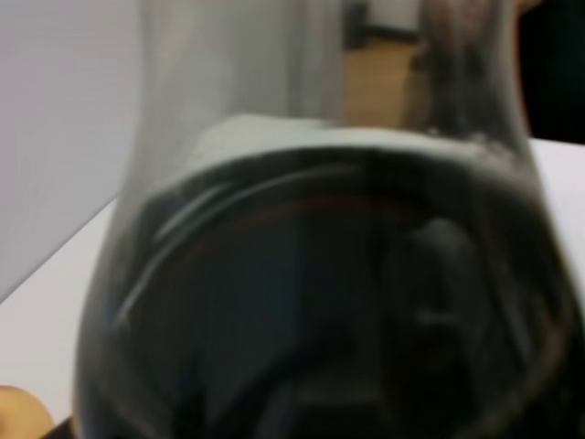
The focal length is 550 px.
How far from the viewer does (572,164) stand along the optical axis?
46.0 centimetres

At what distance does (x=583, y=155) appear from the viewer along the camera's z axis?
1.552 ft

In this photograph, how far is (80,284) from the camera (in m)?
0.32

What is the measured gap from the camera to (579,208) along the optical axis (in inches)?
15.90

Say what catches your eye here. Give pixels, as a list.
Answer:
- dark bottle (320, 303)
